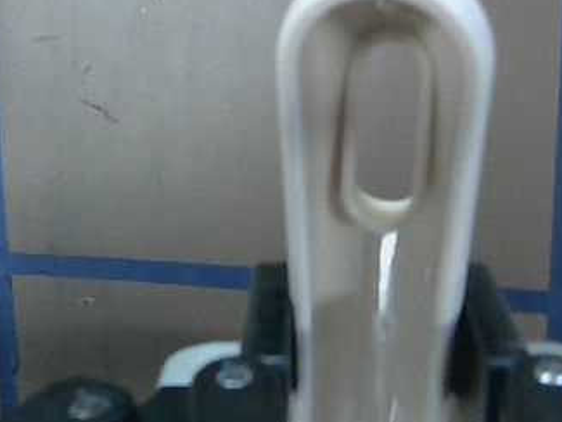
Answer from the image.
| the spot at pixel (102, 405) depth (from camera) (inches) | 4.0 |
| estimated depth of the spot at pixel (324, 85) (inches) | 4.9 |
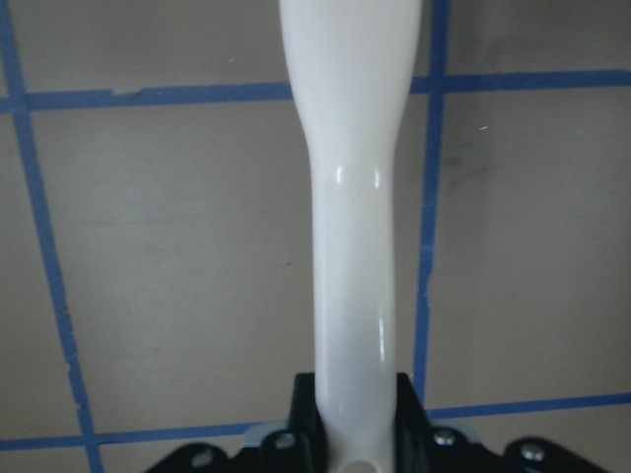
| the spot at pixel (298, 32) depth (from camera) (inches) | 4.7 |
| estimated depth of the spot at pixel (252, 250) (inches) | 11.8 |
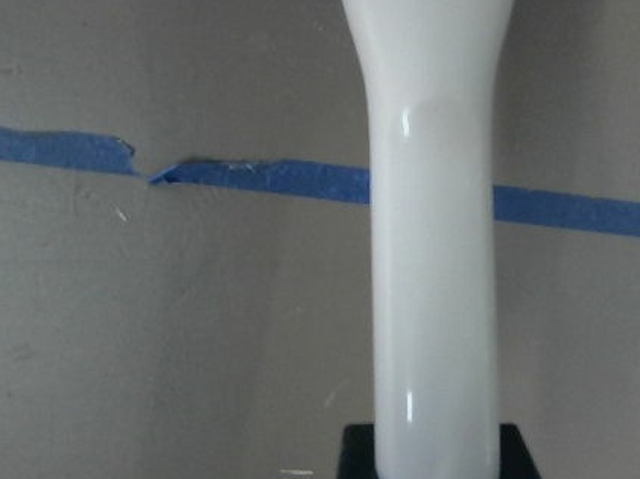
| the spot at pixel (242, 61) depth (from camera) (inches) | 7.2 |
| estimated depth of the spot at pixel (323, 60) (inches) | 7.1 |
